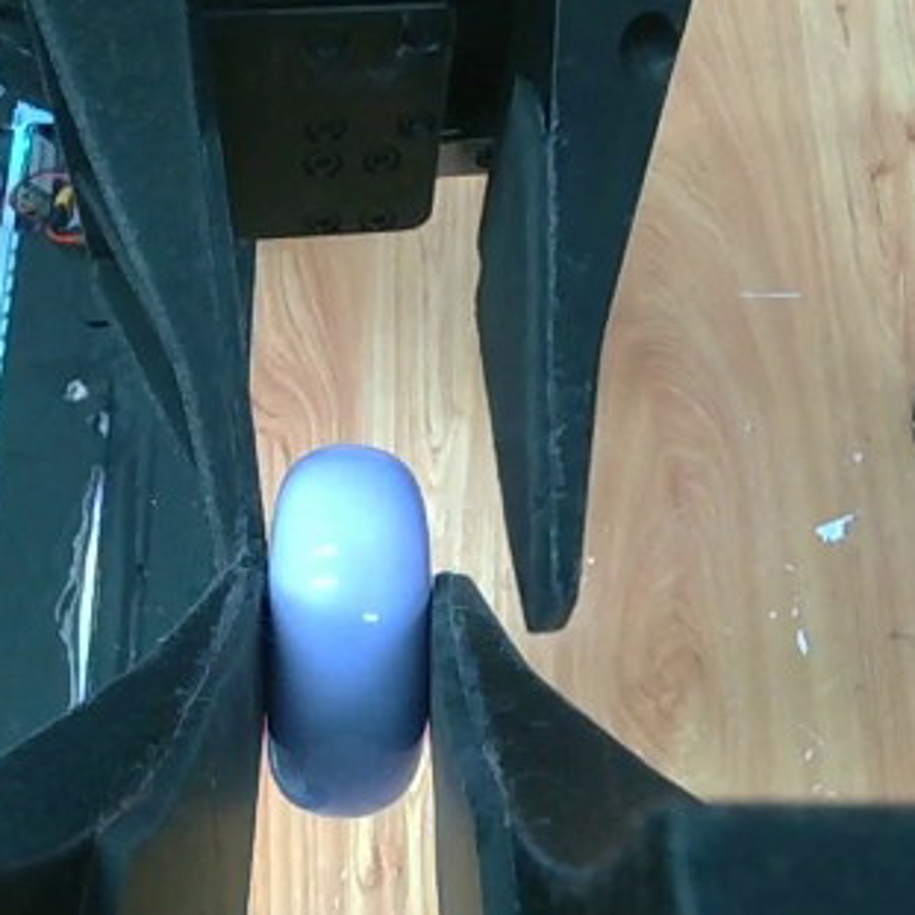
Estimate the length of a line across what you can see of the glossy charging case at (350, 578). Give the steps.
True size ≈ 4.6 cm
Endpoints: (350, 445), (350, 816)
Size in the image = 816 − 445 = 371 px
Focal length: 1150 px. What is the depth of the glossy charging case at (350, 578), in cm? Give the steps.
Depth = focal length × true size / size in the image = 1150 × 4.6 / 371 = 14.3 cm
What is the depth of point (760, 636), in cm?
40.2
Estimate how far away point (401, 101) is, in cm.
17.7
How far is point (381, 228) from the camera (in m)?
0.202
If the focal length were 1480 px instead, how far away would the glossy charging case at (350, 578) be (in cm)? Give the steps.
Depth = focal length × true size / size in the image = 1480 × 4.6 / 371 = 18.4 cm
